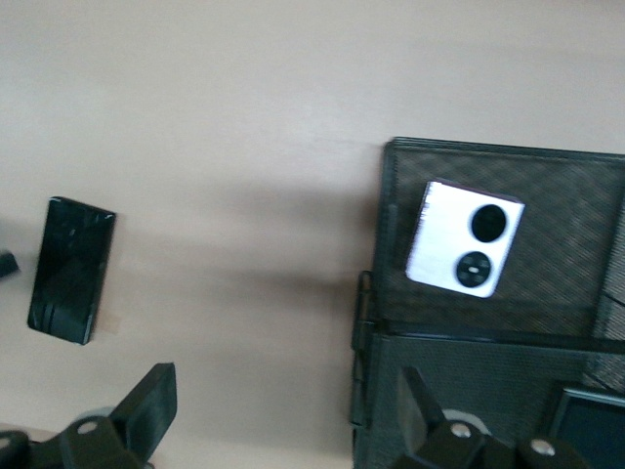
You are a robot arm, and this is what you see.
**Can I get the width of the black phone at pixel (70, 269)?
(a) 13.8 cm
(b) 7.4 cm**
(b)

**What's the depth of the black phone at pixel (70, 269) in this frame?
(a) 41.2 cm
(b) 149.5 cm
(c) 21.6 cm
(d) 78.5 cm**
(a)

